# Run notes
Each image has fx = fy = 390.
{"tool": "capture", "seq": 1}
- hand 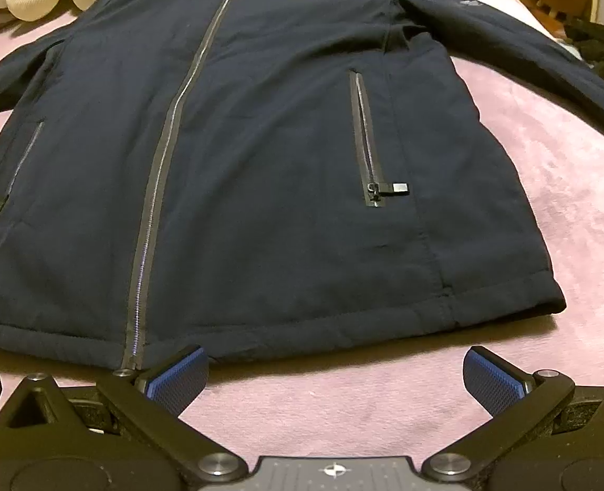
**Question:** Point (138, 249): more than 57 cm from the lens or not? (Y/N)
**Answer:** N

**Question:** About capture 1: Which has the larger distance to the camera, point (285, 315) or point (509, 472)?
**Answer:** point (285, 315)

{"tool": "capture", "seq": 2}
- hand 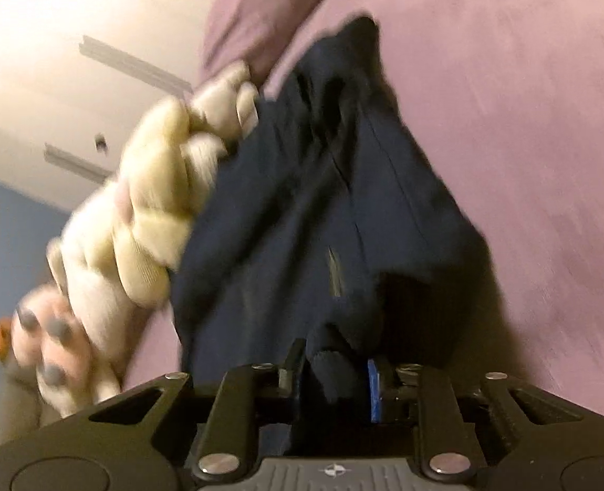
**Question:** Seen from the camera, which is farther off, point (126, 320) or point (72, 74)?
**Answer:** point (72, 74)

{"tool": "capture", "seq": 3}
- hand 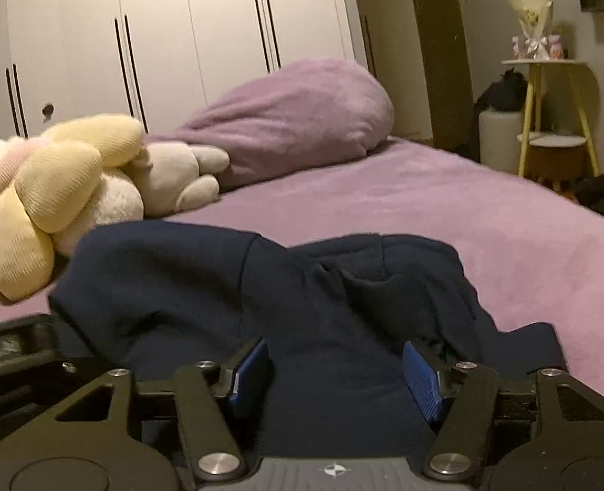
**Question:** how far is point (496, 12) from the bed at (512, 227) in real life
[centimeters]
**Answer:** 239.0

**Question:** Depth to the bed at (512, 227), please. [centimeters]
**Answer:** 34.3

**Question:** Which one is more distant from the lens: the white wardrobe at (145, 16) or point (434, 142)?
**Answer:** point (434, 142)

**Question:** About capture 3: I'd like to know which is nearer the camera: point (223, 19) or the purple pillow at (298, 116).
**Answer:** purple pillow at (298, 116)

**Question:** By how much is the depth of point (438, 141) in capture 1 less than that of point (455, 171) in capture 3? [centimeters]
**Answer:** 21.6

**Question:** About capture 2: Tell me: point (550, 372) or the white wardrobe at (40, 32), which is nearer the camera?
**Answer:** point (550, 372)

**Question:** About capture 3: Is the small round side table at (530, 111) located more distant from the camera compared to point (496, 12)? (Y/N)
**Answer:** N

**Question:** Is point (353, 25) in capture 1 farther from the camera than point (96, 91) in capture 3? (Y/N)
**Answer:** N

